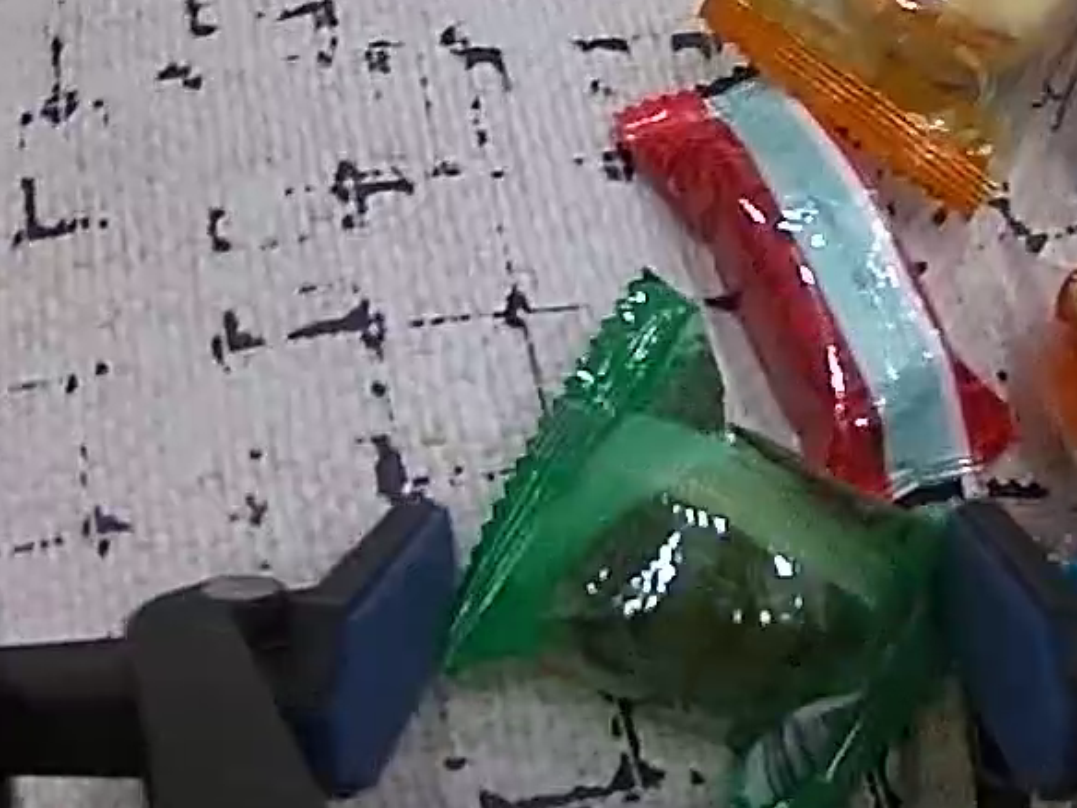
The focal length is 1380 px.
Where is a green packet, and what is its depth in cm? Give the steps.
Pixel: (659, 556)
Edge pixels: (522, 454), (931, 691)
Apparent size = √((931 - 522)² + (691 - 454)²) = 473 px
Actual size ≈ 5.3 cm
Depth = focal length · actual size / apparent size = 1380 · 5.3 / 473 = 15.5 cm
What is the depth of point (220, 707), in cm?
8.1
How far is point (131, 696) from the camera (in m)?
0.09
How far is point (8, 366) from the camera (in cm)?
16.3
